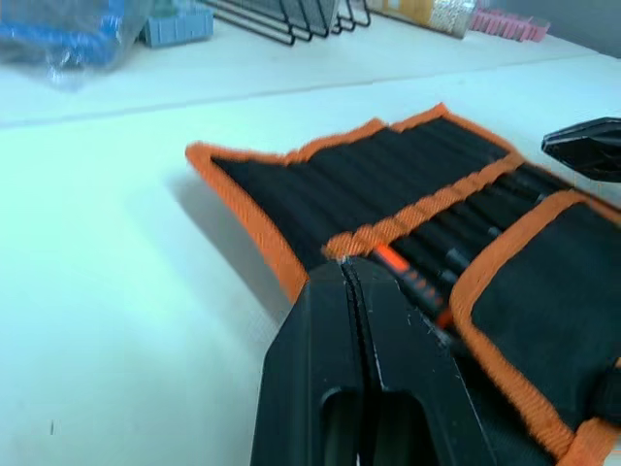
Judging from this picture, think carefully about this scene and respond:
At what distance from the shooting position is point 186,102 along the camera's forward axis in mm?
242

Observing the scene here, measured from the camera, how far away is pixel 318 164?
0.195 metres

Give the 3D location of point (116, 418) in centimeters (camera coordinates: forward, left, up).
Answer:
(10.1, 5.1, -5.0)

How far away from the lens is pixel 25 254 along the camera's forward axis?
13.5 cm

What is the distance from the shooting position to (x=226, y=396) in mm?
110

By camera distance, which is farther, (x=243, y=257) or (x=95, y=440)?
(x=243, y=257)

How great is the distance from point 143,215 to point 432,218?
0.126m

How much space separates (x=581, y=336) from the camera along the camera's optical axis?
13.4 centimetres

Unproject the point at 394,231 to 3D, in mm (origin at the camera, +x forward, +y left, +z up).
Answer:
(162, -35, 0)

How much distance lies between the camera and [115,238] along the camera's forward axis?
0.480 ft

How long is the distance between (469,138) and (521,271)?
119 millimetres

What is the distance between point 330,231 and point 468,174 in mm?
106

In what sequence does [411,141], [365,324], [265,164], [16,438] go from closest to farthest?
[365,324]
[16,438]
[265,164]
[411,141]

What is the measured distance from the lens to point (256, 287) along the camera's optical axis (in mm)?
139

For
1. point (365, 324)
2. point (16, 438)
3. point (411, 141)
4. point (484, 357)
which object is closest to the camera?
point (365, 324)

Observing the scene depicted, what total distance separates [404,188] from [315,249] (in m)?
0.077

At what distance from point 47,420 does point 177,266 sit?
5.9 centimetres

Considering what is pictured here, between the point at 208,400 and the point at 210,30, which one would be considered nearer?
the point at 208,400

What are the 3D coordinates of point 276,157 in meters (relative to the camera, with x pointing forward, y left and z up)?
(0.192, 0.017, 0.037)

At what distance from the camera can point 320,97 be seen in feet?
0.911

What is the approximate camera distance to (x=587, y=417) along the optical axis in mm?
113

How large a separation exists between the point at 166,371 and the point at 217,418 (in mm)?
21
